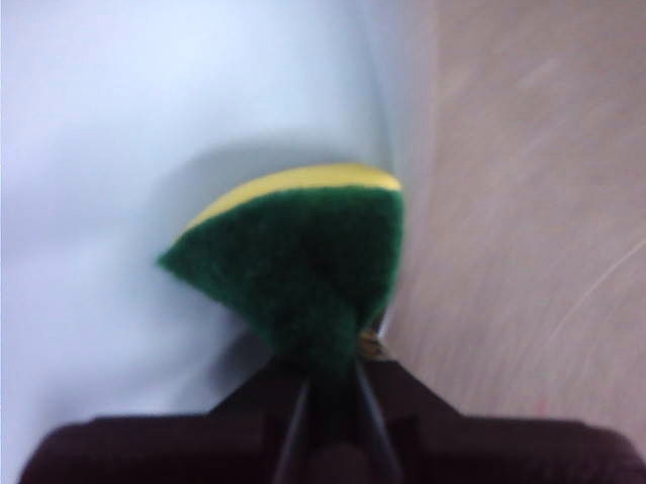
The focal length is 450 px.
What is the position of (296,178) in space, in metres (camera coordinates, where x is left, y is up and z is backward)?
(0.009, 0.021, -0.149)

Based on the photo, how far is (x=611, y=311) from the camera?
0.373 meters

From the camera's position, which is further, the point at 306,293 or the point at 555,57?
the point at 555,57

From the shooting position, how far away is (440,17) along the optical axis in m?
0.398

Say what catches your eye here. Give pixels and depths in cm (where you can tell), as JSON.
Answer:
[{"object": "plate", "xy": [122, 151]}, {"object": "sponge", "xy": [304, 262], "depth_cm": 12.9}]

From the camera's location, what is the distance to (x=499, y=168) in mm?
375

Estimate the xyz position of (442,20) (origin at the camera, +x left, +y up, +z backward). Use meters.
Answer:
(-0.104, 0.194, -0.398)

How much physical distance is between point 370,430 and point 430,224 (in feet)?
0.872

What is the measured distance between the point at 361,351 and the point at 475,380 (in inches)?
9.33

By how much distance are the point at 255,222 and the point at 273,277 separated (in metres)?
0.020

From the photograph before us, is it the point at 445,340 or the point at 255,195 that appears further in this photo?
the point at 445,340

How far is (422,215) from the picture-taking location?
0.336 metres

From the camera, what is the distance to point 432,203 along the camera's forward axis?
1.124ft

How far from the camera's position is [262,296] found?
0.127 metres

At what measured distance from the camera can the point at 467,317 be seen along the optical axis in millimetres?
326

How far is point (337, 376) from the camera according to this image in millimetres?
104

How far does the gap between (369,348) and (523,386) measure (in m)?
0.253

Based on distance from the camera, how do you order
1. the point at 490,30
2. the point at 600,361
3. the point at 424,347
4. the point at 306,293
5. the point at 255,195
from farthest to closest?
the point at 490,30
the point at 600,361
the point at 424,347
the point at 255,195
the point at 306,293
